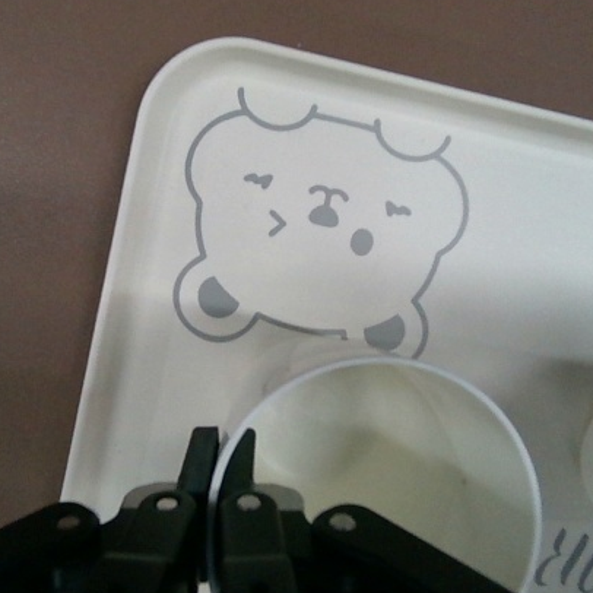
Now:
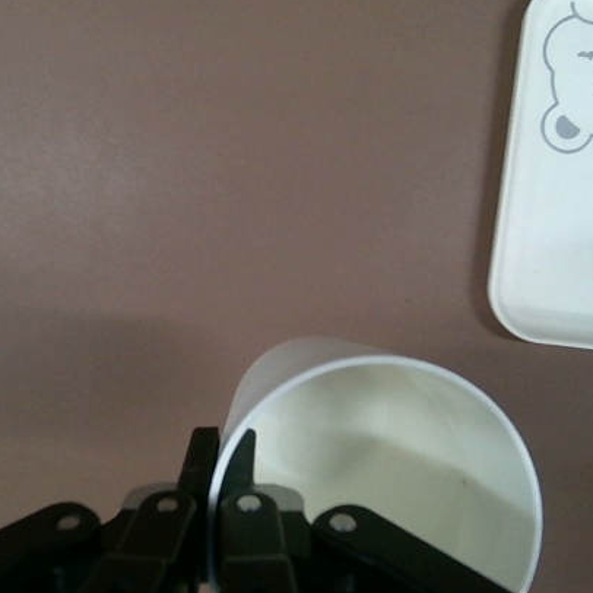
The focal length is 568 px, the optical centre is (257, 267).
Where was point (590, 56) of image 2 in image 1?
[265, 182]
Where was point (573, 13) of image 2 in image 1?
[241, 108]
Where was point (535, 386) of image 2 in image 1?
out of view
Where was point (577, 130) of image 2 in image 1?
[234, 305]
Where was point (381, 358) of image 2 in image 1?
moved
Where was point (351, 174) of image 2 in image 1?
out of view
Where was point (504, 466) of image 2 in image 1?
moved
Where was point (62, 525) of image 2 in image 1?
on the gripper
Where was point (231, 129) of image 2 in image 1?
out of view
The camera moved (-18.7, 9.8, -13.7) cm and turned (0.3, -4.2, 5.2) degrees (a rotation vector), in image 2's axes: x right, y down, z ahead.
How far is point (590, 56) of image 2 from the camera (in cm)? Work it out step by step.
Match in image 1: (265, 182)
Lens distortion: small
With the camera's turn undone = (265, 182) rotated by (-0.3, 4.2, -5.2) degrees = (299, 182)
Disparity in x = 299 - 590 = -291 px
Pixels from centre = 299 - 257 = 42 px
Depth = (focal length * move right - pixels from centre * move ahead) / disparity = (568 * (-18.7) - 42 * (-13.7)) / (-291) = (-10621.6 - (-575.4)) / (-291) = -10046.2 / (-291) = 34.5 cm
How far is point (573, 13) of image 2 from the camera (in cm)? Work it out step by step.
Match in image 1: (241, 108)
Lens distortion: small
With the camera's turn undone = (241, 108) rotated by (-0.3, 4.2, -5.2) degrees = (268, 111)
Disparity in x = 268 - 573 = -305 px
Pixels from centre = 268 - 257 = 11 px
Depth = (focal length * move right - pixels from centre * move ahead) / disparity = (568 * (-18.7) - 11 * (-13.7)) / (-305) = (-10621.6 - (-150.7)) / (-305) = -10470.9 / (-305) = 34.3 cm
